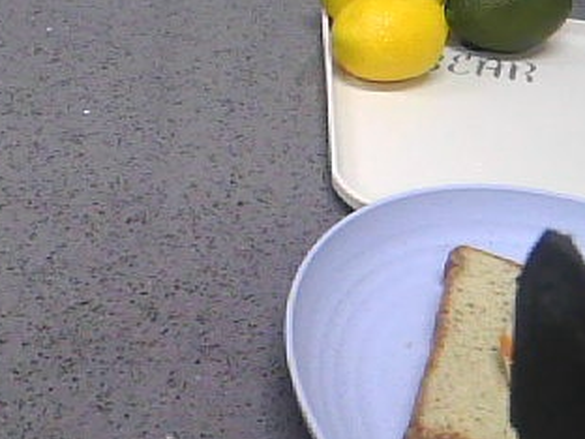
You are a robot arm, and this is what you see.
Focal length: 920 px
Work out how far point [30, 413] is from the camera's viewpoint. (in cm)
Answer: approximately 33.2 centimetres
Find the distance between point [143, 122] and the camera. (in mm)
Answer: approximately 498 millimetres
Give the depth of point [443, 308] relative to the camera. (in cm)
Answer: approximately 38.3 centimetres
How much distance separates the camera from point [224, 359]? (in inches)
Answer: approximately 14.5 inches
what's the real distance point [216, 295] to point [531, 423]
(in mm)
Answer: approximately 298 millimetres
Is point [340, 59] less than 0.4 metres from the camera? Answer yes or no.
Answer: no
